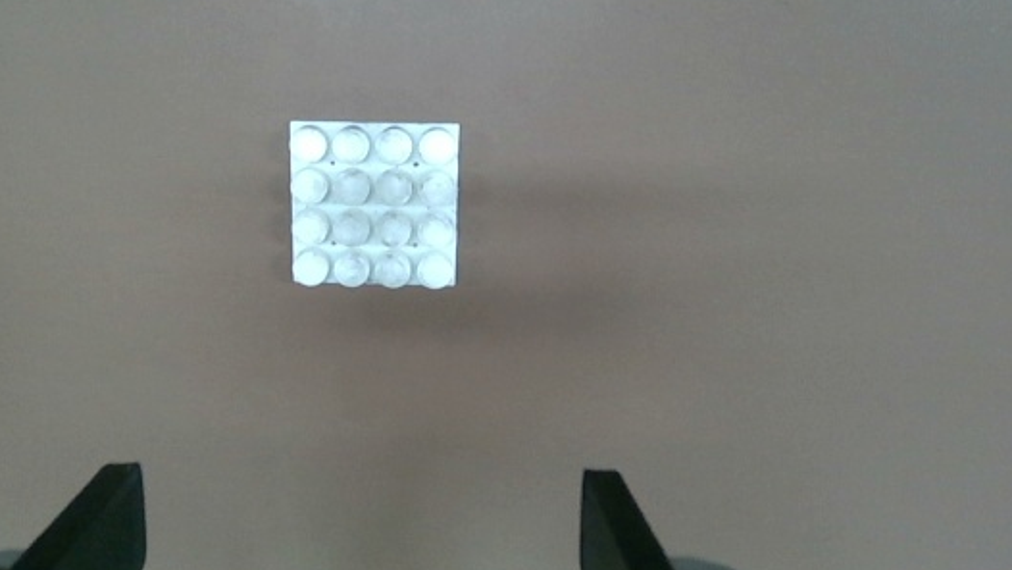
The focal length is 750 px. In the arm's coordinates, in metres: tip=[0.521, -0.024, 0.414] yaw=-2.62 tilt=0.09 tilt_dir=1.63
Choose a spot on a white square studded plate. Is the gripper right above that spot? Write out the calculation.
White square studded plate: pixel (372, 185)
Where the gripper would land: (421, 184)
Error right in the picture ≈ -0.037 m
Error up in the picture ≈ 0.000 m
Picture right, in the arm's axes = (cos(yaw), sin(yaw)) = (cos(-2.62), sin(-2.62)) = (-0.867, -0.498)
Picture up, in the arm's axes = (-sin(yaw), cos(yaw)) = (0.498, -0.867)
Move = error right × picture right + error up × picture up = -0.037 × (-0.867, -0.498) + 0.000 × (0.498, -0.867) = (0.032, 0.018) m
Goal = tip + move = (0.521, -0.024) + (0.032, 0.018) = (0.553, -0.006) m
Distance to move = √(0.032² + 0.018²) = 0.037 m
Lined up (within 0.02 m)? 0.037 ≥ 0.02, so no
